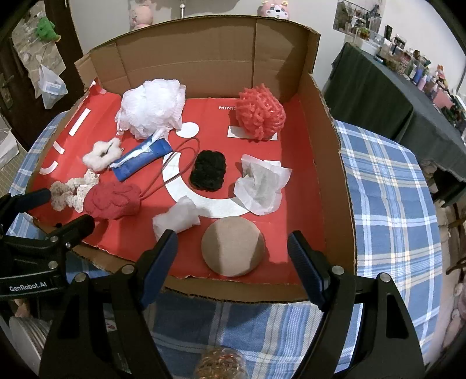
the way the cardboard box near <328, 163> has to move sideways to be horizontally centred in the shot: left.
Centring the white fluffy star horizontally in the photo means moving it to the right.
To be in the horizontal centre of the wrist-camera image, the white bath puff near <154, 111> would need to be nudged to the right.
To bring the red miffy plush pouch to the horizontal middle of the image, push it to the right.
